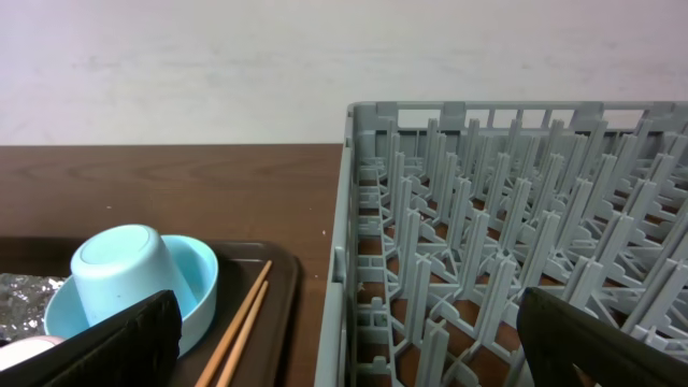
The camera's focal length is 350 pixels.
The gap from the gripper tips to the light-blue cup seen at <124, 269> is around 203 millimetres.
The separation between the fingertips and the grey dishwasher rack seen at <516, 237> measures 295 millimetres.
